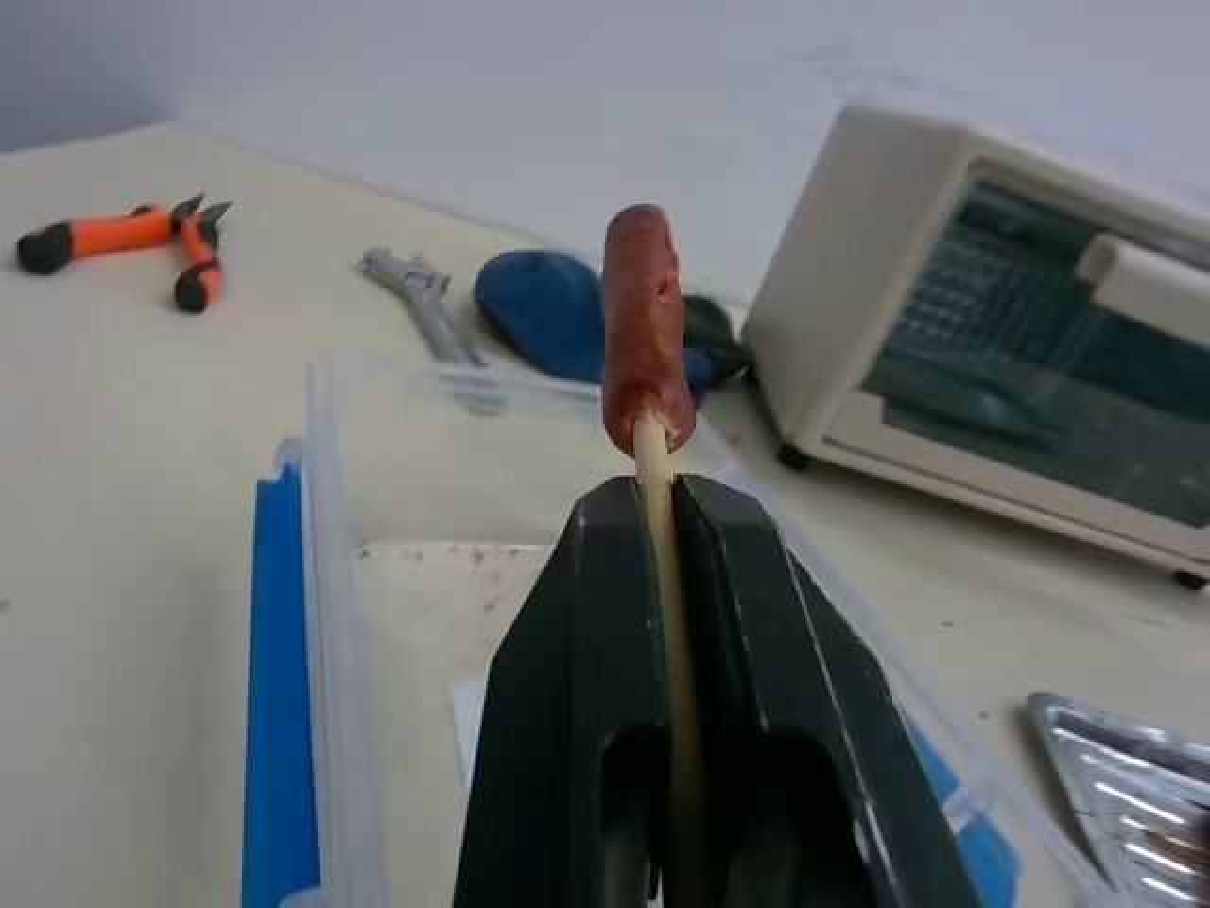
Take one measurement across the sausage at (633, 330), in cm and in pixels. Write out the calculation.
Actual span ≈ 1.3 cm
Opposite edges: (605, 333), (682, 325)
Span in the image = sqrt((682 - 605)^2 + (333 - 325)^2) = 77 px
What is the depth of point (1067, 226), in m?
0.33
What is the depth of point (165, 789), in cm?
14.9
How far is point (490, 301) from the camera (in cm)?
43.7
